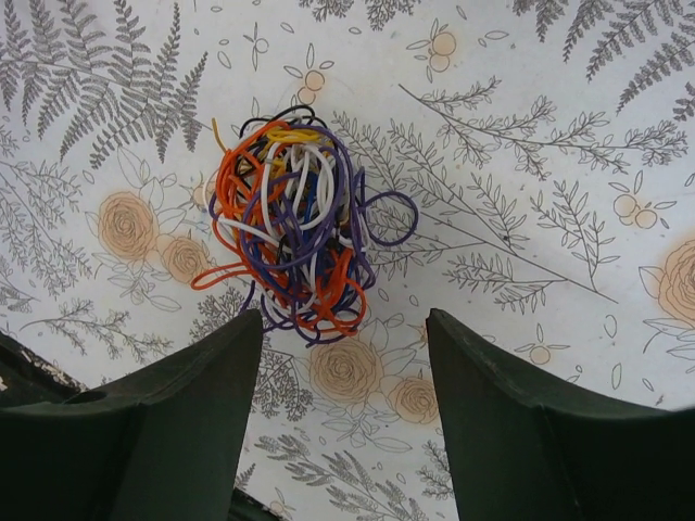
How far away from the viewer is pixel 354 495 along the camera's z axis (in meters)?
0.242

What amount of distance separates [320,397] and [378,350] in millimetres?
44

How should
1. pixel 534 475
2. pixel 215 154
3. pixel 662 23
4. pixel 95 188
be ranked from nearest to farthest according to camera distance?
pixel 534 475, pixel 662 23, pixel 215 154, pixel 95 188

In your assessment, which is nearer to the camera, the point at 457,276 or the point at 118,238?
the point at 457,276

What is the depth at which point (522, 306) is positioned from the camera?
201 millimetres

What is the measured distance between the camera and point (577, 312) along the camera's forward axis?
0.642ft

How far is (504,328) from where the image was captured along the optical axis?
20.5 centimetres

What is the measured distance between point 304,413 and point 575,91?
0.207 m

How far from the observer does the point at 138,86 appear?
224 mm

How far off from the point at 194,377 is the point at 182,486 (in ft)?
0.066

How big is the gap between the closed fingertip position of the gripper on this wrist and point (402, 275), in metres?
0.070

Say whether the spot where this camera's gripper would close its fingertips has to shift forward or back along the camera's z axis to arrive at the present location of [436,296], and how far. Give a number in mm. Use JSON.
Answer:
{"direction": "forward", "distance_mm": 60}

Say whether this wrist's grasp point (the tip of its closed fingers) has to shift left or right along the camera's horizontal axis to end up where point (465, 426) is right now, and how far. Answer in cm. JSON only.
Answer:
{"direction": "right", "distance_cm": 2.9}

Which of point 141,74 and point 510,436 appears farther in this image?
point 141,74

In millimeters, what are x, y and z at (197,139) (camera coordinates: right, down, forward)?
(-79, -66, 222)

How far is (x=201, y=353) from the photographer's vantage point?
101 millimetres

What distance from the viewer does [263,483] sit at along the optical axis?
0.839ft

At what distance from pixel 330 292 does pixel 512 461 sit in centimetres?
11.6

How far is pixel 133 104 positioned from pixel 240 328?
17.0 cm

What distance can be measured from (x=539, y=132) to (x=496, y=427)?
148 millimetres

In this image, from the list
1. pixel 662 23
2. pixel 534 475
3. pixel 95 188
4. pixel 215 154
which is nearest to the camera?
pixel 534 475

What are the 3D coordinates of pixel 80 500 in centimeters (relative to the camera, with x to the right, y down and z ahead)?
(-3.4, 3.0, 5.4)

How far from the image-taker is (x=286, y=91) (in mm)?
207

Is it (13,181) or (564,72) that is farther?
(13,181)

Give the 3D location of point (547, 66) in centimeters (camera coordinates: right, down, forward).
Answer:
(8.5, -8.4, 17.9)

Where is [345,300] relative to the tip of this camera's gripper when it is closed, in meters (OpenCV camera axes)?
(0.000, -0.003, 0.046)

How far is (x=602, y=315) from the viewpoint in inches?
7.62
